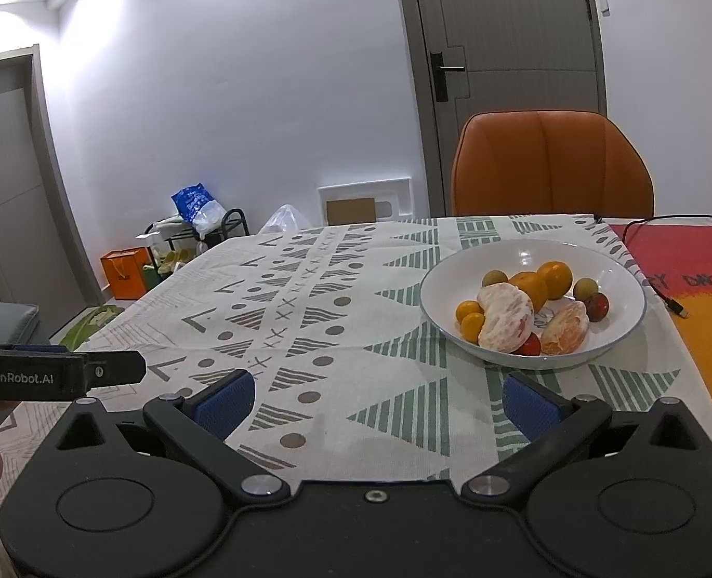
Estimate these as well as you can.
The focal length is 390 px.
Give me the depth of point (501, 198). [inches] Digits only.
30.2
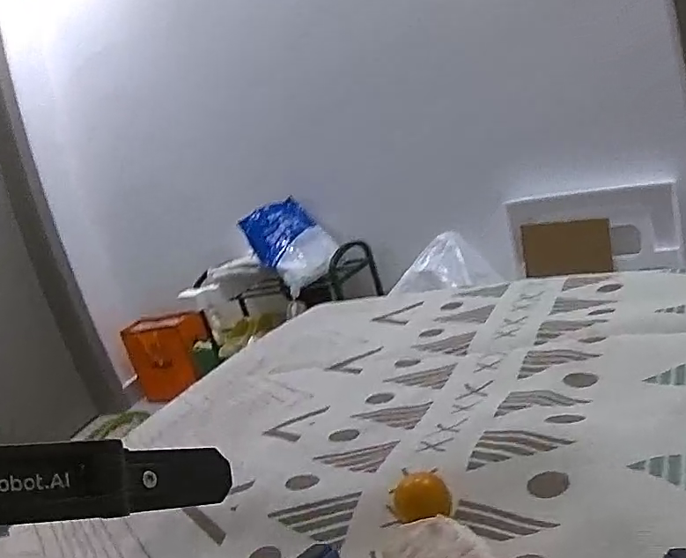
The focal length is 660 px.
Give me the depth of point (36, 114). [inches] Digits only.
100.8
